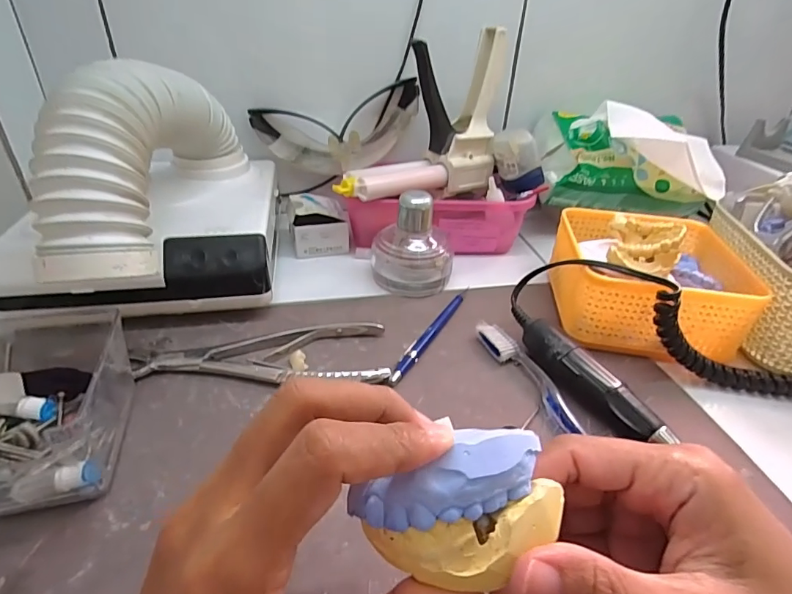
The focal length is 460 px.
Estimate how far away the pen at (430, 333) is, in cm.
36.8
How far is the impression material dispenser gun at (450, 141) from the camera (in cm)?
43.0
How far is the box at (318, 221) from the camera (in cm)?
48.1
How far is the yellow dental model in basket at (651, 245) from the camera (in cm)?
37.4
